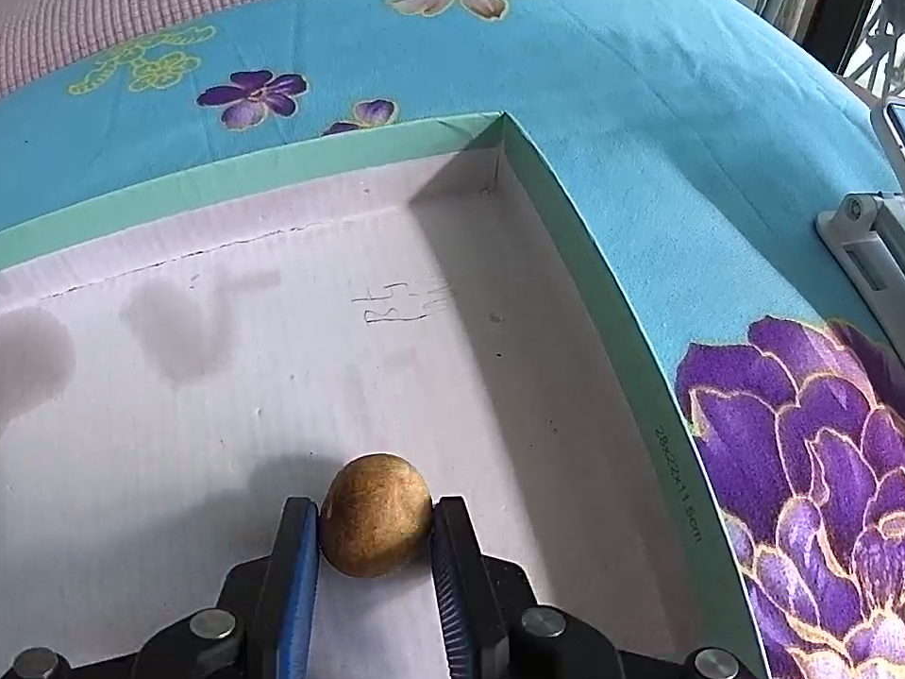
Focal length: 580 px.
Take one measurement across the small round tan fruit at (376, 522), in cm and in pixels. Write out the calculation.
Real size ≈ 2.6 cm
Opposite edges: (376, 453), (376, 577)
Size in the image = 577 − 453 = 124 px
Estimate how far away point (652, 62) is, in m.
0.21
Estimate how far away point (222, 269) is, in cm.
17.1
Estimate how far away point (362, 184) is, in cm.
16.8
